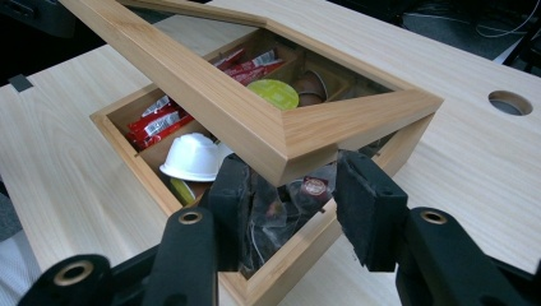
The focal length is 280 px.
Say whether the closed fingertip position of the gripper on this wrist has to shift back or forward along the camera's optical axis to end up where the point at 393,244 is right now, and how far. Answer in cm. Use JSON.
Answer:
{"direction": "back", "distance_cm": 4.1}

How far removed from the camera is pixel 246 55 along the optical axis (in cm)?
31.3

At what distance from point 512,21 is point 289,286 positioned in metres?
2.237

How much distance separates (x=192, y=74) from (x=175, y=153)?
0.122 metres

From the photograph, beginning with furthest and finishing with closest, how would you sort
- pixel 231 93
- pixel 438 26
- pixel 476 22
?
pixel 438 26, pixel 476 22, pixel 231 93

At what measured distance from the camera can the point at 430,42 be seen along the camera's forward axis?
459 mm

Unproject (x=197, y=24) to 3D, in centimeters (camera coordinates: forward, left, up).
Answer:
(26.0, 6.9, 12.0)

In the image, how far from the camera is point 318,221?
0.186 m

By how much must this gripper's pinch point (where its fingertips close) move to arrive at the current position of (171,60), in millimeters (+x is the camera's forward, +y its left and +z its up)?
(16, 54, 49)

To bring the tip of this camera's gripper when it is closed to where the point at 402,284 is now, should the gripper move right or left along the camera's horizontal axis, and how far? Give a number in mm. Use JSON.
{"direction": "right", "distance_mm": 24}

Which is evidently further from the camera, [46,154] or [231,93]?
[46,154]

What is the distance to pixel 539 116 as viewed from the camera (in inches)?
13.59

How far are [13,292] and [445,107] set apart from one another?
0.549 meters

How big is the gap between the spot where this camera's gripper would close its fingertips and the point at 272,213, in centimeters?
11.8

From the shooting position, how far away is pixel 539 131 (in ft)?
1.080

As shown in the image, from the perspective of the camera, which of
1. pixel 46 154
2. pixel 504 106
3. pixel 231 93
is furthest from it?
pixel 504 106

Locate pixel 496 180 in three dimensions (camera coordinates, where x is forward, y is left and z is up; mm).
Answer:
(289, -238, -29)

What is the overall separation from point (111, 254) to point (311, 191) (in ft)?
0.627

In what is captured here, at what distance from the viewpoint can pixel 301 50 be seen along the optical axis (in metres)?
0.314

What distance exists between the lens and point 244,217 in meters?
0.074

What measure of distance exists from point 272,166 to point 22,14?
20.3 centimetres

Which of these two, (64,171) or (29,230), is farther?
(64,171)

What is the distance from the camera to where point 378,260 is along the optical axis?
7.4 centimetres

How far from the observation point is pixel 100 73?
1.408 ft

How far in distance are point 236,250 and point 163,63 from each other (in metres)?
0.089

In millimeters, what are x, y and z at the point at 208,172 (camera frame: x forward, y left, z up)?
(229, 50, -17)

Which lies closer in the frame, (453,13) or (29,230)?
(29,230)
